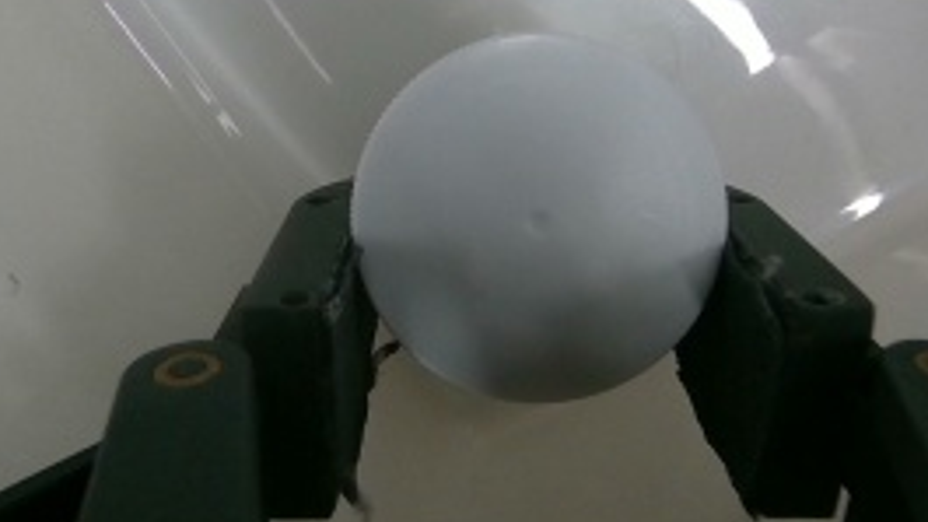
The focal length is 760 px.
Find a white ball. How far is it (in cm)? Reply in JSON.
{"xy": [541, 183], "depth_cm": 8.2}
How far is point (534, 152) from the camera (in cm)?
8.3
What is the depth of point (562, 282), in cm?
8.3
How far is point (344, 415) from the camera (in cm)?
7.9
